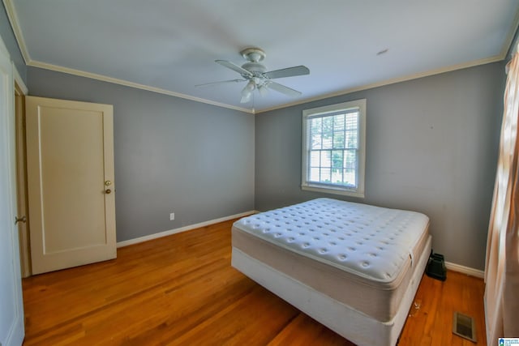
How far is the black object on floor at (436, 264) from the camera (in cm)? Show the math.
Edges: (441, 254), (433, 278)
True size ≈ 29.5 cm
Apparent size = √((441 − 433)² + (278 − 254)²) = 25 px
Focal length ≈ 210 px
Depth = focal length × true size / apparent size = 210 × 29.5 / 25 = 247.8 cm
